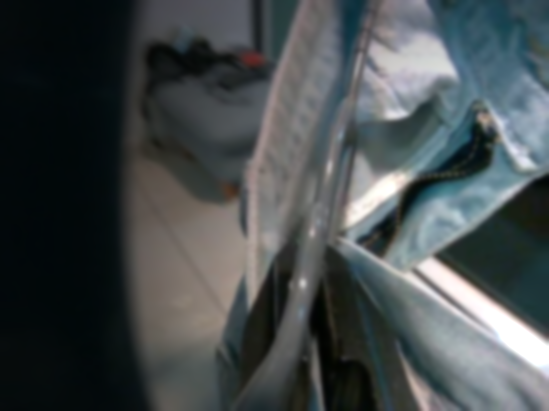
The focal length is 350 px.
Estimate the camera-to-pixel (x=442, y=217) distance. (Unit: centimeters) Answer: It's 12.8 centimetres away.
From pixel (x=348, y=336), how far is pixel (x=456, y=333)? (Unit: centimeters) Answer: It's about 3.8 centimetres.
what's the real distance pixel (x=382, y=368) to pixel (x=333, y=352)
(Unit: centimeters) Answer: It comes to 0.9 centimetres.
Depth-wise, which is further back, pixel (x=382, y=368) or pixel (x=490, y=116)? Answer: Pixel (x=490, y=116), I'd say.
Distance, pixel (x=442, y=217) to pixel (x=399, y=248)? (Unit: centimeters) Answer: Looks like 2.0 centimetres.
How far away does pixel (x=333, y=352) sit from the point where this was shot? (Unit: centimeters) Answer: The depth is 6.6 centimetres.
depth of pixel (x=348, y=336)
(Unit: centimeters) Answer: 6.7 centimetres.
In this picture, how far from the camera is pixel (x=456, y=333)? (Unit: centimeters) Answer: Roughly 8.7 centimetres.
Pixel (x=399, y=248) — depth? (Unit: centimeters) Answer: 12.9 centimetres, roughly.
